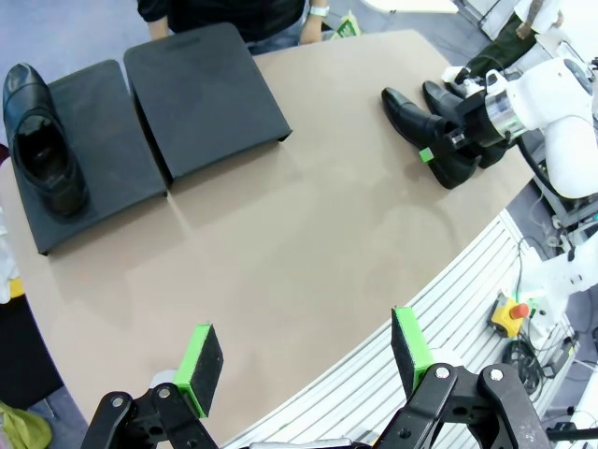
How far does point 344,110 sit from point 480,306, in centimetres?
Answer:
~58.6 cm
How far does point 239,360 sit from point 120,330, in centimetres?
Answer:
~17.8 cm
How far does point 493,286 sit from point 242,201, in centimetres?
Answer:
~69.6 cm
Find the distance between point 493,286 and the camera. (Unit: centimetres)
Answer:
~80.6 cm
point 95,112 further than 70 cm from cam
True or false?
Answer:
false
